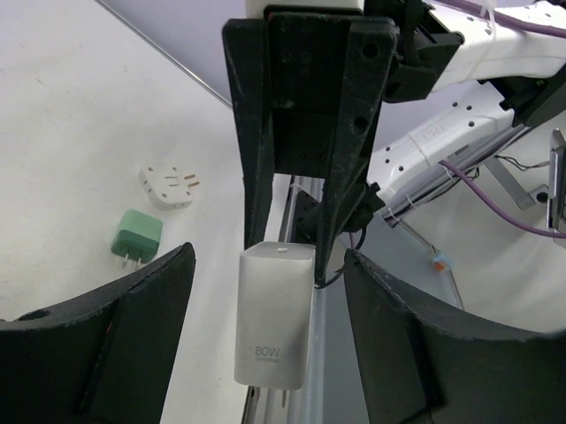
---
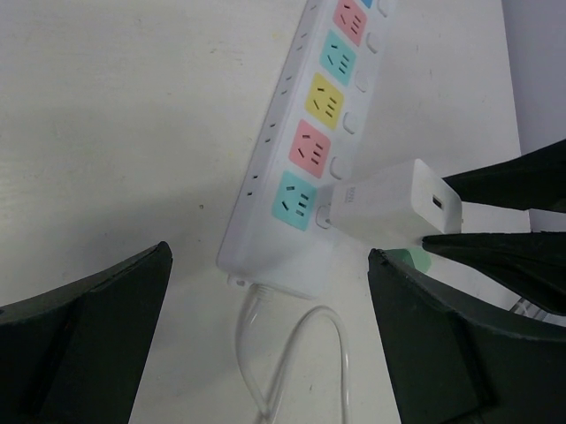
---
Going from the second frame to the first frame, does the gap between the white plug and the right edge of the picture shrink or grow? grow
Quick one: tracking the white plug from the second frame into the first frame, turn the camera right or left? left
